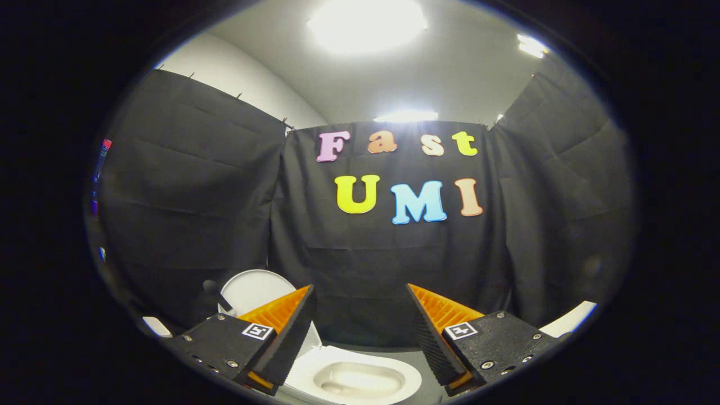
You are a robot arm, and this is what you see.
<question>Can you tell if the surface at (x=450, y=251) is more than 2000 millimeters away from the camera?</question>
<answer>no</answer>
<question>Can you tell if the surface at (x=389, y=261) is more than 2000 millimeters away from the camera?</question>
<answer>no</answer>
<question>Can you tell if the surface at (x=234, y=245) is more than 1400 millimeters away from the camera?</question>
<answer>no</answer>
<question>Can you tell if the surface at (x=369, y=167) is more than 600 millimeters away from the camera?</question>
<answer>yes</answer>
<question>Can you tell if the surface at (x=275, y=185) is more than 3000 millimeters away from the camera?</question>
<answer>no</answer>
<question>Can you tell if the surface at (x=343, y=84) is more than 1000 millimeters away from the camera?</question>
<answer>yes</answer>
